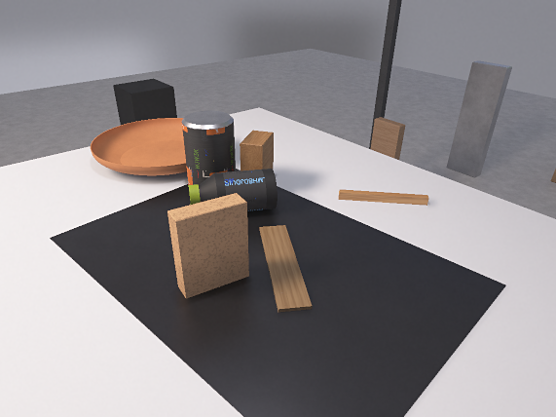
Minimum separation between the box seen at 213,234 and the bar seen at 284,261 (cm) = 2
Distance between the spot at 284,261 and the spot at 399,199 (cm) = 23
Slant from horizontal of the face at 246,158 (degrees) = 90
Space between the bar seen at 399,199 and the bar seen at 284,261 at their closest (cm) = 12
